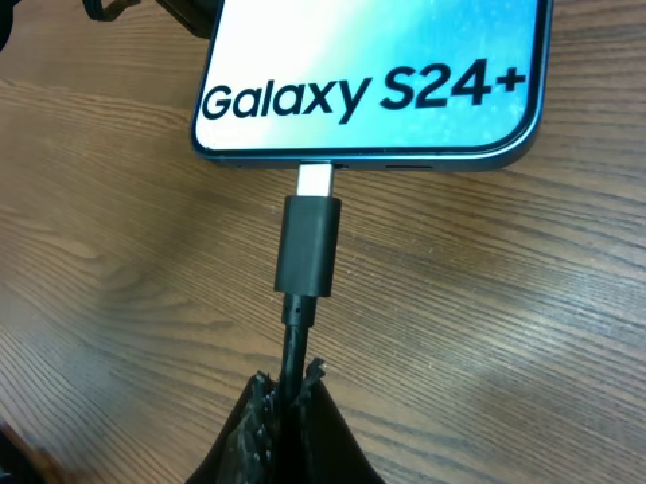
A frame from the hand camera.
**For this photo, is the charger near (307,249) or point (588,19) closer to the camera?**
The charger near (307,249)

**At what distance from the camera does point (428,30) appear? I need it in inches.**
3.3 in

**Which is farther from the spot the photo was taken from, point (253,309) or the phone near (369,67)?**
Point (253,309)

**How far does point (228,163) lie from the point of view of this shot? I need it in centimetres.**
10.1 cm

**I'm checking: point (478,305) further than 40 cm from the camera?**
Nope

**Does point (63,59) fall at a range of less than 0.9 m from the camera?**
Yep

